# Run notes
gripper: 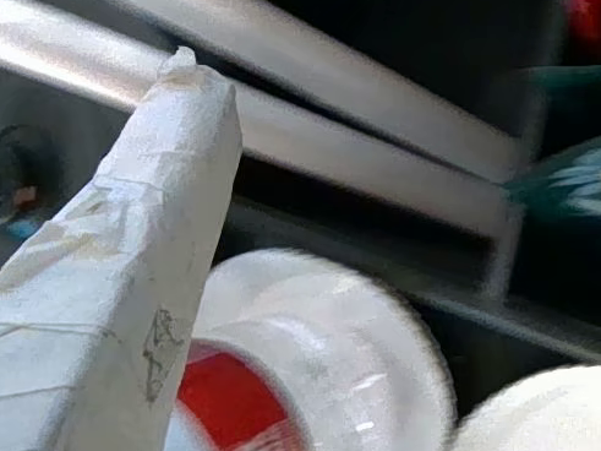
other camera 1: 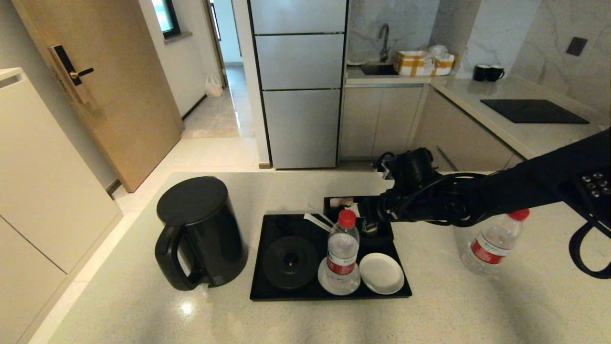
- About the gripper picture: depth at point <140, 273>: 4in
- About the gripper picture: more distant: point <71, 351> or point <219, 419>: point <219, 419>
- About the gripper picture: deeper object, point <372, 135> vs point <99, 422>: point <372, 135>
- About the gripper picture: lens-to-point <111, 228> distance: 4in
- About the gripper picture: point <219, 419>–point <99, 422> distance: 4in
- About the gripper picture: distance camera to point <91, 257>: 4in
